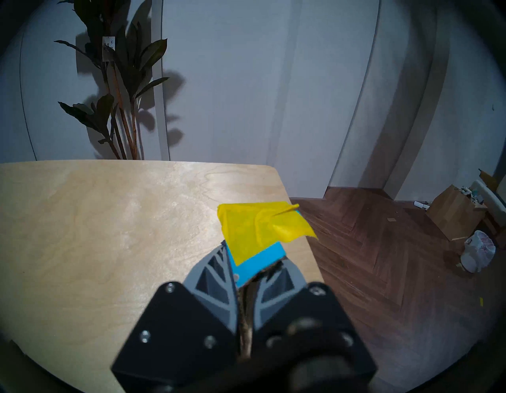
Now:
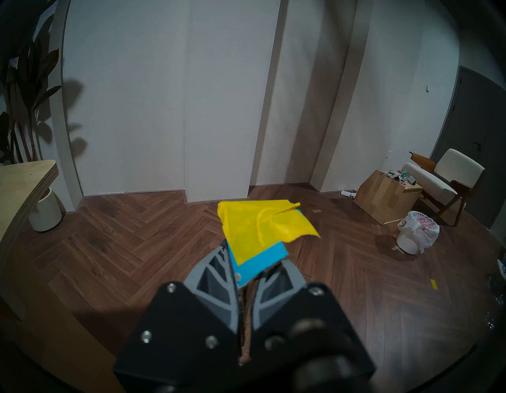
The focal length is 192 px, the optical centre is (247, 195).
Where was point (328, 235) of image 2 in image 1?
[402, 246]
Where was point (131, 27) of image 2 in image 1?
[233, 25]
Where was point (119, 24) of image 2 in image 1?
[221, 21]
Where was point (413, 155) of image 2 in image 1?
[481, 172]
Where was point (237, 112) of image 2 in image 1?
[329, 115]
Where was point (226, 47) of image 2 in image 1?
[327, 53]
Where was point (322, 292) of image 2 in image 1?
on the gripper
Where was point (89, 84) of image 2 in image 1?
[189, 77]
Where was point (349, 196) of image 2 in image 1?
[422, 207]
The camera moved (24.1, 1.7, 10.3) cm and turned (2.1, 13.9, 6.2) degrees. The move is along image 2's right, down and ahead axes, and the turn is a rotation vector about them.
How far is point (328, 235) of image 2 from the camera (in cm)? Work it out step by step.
In image 1: (402, 246)
Lens distortion: too large to triangulate
Depth ≈ 135.1 cm
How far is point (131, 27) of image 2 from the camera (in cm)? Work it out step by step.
In image 1: (233, 25)
Lens distortion: too large to triangulate
Depth ≈ 89.7 cm
